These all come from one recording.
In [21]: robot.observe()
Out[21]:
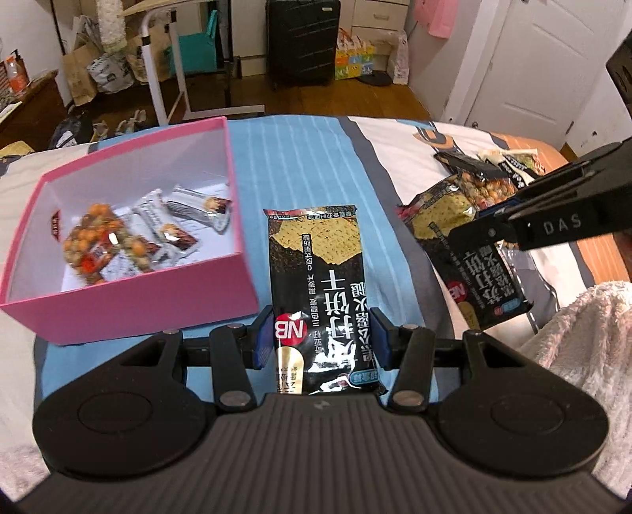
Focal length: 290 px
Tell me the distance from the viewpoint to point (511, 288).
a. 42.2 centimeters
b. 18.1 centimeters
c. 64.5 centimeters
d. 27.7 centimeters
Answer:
b
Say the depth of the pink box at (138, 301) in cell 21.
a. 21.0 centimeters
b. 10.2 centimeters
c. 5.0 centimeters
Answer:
a
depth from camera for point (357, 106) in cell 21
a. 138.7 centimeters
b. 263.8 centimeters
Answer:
a
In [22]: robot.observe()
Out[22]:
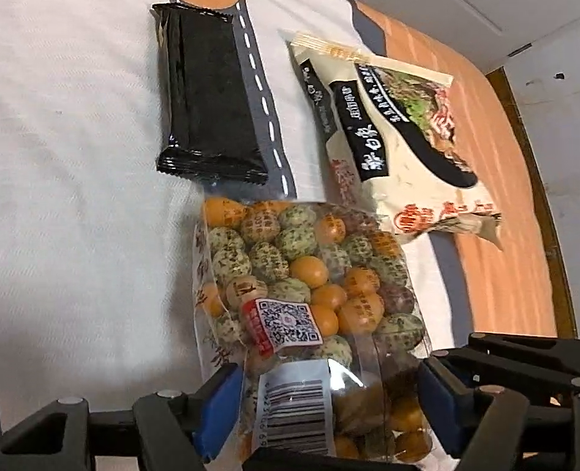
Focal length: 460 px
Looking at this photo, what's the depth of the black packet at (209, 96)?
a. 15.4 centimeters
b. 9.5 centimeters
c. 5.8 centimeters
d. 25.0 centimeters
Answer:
d
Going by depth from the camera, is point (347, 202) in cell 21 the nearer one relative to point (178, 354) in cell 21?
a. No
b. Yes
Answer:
a
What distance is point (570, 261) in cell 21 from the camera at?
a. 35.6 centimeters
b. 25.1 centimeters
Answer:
a
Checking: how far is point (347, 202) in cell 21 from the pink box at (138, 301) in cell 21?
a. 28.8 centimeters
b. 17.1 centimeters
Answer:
a
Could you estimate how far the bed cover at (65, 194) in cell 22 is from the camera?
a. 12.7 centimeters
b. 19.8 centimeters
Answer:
b
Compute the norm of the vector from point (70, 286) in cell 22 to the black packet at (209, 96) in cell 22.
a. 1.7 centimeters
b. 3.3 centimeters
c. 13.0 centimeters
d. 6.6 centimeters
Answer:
c
